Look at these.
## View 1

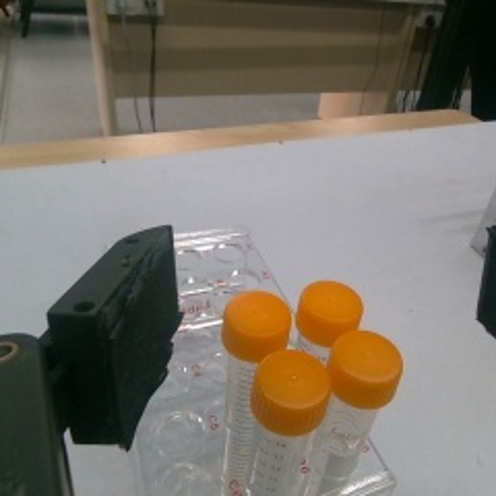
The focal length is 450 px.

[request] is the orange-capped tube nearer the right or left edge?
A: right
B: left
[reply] A
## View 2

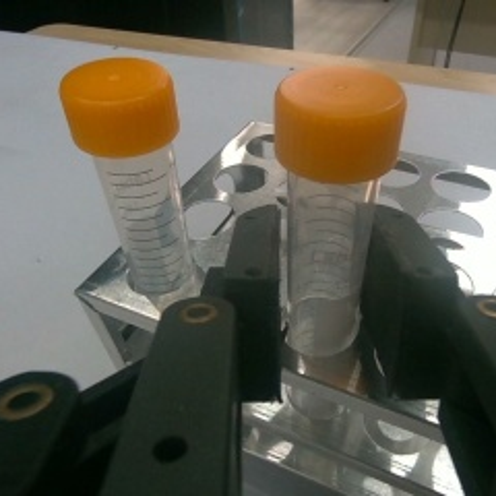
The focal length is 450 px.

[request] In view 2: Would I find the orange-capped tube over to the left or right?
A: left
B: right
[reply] B
